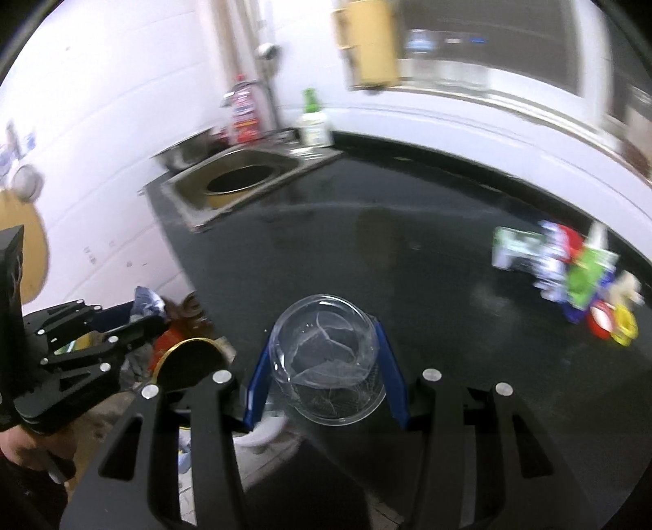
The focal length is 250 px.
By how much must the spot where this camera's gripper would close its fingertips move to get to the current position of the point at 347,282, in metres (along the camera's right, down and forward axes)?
(0.021, -0.019, 0.159)

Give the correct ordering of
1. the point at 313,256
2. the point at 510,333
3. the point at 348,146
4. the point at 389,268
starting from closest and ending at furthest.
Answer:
the point at 510,333
the point at 389,268
the point at 313,256
the point at 348,146

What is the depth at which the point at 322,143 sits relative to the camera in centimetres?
64.4

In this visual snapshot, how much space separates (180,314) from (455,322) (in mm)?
1160

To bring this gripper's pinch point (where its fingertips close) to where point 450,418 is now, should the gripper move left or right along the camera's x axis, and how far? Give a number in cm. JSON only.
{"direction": "right", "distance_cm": 3.3}

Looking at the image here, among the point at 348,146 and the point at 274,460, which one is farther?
the point at 274,460

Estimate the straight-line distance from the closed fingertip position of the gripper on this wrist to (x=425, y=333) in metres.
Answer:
0.14

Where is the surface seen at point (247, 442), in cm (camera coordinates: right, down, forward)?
(-23.9, 52.2, 58.5)

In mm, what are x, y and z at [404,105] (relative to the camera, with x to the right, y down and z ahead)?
(169, -358, 454)

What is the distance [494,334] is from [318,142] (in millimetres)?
634

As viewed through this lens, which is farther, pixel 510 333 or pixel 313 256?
pixel 313 256

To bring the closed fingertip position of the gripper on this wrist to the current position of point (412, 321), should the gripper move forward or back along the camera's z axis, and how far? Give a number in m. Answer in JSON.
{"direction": "forward", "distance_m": 0.111}

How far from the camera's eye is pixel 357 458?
15.5cm

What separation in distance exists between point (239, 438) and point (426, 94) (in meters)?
1.00

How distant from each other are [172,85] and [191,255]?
34.32 inches

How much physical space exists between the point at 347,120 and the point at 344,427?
0.67 meters

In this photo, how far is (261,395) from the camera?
0.08 meters

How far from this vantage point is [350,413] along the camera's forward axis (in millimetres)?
132

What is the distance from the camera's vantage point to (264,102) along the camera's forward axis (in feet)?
2.40

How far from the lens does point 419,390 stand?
7.2 centimetres

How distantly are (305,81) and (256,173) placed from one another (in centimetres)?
32.5

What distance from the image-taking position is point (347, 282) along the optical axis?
28.8cm

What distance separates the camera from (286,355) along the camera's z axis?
114 mm

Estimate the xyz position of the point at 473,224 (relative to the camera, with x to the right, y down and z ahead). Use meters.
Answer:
(0.224, -0.066, 0.335)

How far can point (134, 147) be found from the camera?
0.69 meters

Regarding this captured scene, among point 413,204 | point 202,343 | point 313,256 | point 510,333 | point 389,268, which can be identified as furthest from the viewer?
point 202,343

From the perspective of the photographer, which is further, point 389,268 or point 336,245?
point 336,245
